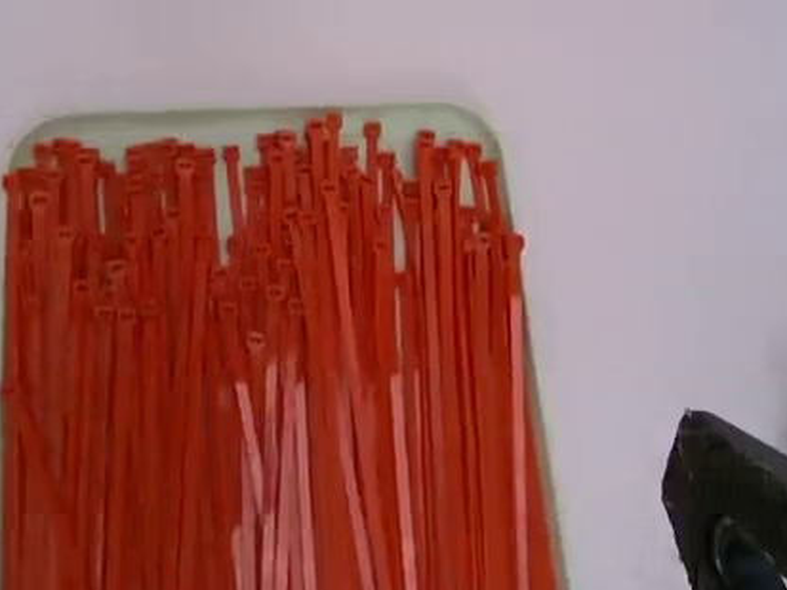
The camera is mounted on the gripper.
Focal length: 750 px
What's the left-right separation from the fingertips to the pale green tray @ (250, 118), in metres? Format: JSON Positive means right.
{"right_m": -0.030}
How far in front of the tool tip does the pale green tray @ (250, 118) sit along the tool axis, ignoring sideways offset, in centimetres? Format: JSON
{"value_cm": 31.3}
